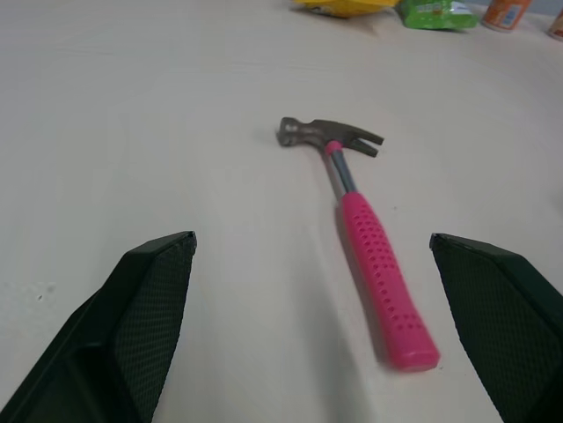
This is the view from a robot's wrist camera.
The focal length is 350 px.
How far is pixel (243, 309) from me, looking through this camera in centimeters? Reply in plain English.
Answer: About 13.7 centimetres from the camera.
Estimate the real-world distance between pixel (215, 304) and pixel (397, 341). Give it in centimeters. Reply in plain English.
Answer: It's about 7.2 centimetres.
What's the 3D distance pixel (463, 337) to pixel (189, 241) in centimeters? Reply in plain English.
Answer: Straight line: 7.4 centimetres.
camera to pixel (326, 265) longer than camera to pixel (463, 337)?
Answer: Yes
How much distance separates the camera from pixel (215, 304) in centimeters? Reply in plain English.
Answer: 13.7 centimetres, roughly.
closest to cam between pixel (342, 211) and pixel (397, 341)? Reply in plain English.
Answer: I'd say pixel (397, 341).
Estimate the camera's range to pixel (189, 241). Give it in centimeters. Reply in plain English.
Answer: Roughly 9.5 centimetres.
